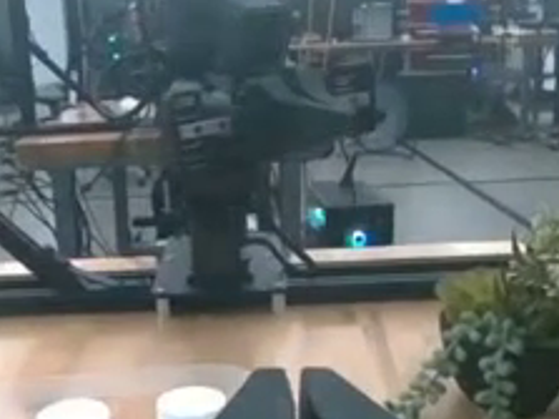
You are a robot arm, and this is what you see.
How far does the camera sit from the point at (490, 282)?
0.56 metres

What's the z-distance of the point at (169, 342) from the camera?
0.68 metres

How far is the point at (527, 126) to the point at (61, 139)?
3.44 metres

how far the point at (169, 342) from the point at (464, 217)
3.05 metres

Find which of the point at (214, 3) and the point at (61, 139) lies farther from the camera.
the point at (61, 139)

